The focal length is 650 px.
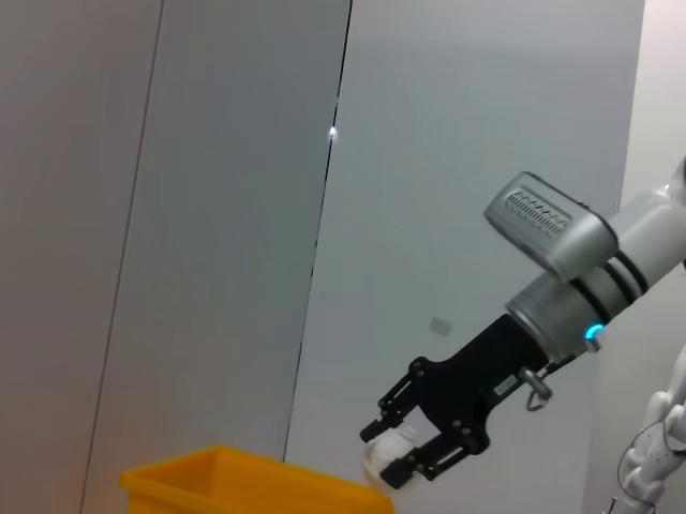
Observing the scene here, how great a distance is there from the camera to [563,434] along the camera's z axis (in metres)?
0.83

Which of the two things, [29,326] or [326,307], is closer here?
[29,326]

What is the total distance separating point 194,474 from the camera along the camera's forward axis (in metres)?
0.60

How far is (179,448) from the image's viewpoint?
697 mm

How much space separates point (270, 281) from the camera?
32.79 inches

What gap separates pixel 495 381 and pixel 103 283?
333 millimetres

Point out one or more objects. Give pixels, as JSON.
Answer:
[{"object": "ball", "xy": [383, 455]}]

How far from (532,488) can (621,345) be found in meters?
1.79

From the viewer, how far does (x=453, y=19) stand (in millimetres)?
898

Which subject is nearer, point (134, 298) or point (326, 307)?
point (134, 298)

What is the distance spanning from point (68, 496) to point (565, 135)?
0.70 m

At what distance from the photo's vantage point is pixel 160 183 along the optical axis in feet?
2.01

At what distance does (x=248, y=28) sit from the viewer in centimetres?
71.4

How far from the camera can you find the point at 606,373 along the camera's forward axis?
2437mm

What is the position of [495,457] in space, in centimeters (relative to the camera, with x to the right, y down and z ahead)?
(20.7, 25.8, 85.4)

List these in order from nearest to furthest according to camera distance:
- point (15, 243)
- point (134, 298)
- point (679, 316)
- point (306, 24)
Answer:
point (15, 243)
point (134, 298)
point (306, 24)
point (679, 316)

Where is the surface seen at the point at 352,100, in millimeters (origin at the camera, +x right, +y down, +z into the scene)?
(23, -229, 935)

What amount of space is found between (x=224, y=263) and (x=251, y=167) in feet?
0.39
